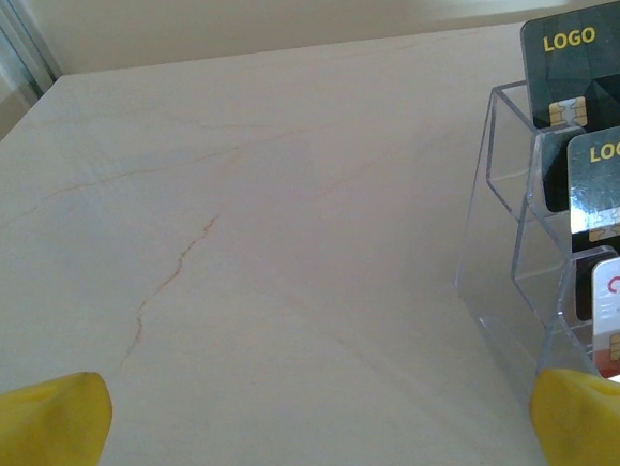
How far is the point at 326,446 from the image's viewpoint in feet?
0.497

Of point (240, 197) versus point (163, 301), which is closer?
point (163, 301)

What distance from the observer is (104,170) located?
294mm

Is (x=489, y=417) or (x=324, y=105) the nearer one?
(x=489, y=417)

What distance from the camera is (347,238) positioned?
0.721ft

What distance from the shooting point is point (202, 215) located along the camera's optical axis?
247 mm

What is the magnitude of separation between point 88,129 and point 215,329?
237 millimetres

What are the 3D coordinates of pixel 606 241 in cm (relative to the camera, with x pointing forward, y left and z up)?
(11.5, -8.2, -0.2)

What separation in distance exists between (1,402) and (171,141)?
254 millimetres

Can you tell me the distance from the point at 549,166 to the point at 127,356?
0.181m

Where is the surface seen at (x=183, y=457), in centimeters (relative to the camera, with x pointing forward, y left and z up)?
(15.5, 4.7, -8.4)

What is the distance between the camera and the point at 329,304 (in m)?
0.193

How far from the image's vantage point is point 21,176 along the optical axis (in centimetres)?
30.3

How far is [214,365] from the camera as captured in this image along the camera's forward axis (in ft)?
0.589

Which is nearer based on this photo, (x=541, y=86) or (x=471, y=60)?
(x=541, y=86)

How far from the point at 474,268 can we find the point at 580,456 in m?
0.125

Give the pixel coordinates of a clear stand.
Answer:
(503,226)

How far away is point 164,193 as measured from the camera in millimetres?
266
